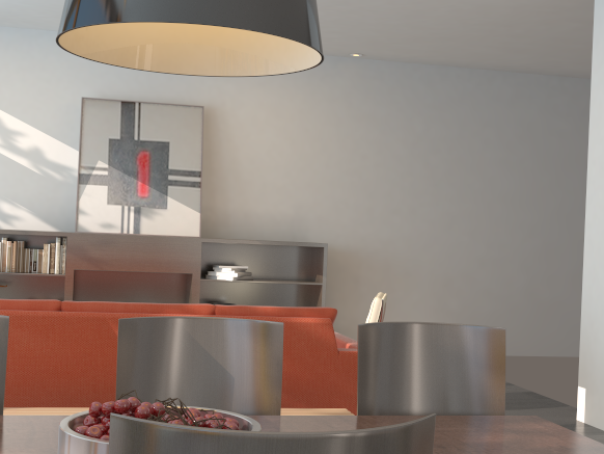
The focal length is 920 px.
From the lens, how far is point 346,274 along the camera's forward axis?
980 centimetres

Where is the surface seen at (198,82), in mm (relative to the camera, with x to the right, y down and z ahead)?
(-1061, -1481, 9459)

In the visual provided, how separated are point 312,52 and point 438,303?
8.20 metres

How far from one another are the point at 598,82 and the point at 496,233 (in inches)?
151

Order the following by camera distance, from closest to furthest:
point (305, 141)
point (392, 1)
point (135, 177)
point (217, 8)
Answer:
point (217, 8)
point (392, 1)
point (135, 177)
point (305, 141)

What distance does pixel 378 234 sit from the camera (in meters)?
9.89

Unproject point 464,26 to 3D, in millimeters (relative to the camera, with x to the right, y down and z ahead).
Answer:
(1443, -1779, 8186)

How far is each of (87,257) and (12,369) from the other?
4.16m

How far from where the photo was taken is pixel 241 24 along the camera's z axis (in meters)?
1.72

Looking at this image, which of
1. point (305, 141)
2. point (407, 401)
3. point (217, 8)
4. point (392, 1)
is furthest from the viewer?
point (305, 141)

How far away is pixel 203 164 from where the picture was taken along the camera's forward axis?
9.47 meters

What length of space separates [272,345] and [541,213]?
8117mm

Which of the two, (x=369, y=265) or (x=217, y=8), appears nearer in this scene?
(x=217, y=8)

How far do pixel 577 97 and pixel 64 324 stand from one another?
298 inches

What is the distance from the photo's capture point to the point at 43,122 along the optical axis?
9.12 m

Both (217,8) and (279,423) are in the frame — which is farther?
(279,423)

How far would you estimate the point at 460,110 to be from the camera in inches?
397

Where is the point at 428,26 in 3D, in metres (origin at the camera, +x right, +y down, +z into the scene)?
(1.13, -1.79, 8.24)

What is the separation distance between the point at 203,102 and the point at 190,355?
6.98 meters

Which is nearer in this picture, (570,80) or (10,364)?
(10,364)

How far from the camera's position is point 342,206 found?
9800mm

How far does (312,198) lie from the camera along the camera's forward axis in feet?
31.9

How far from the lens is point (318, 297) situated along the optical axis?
30.2 feet
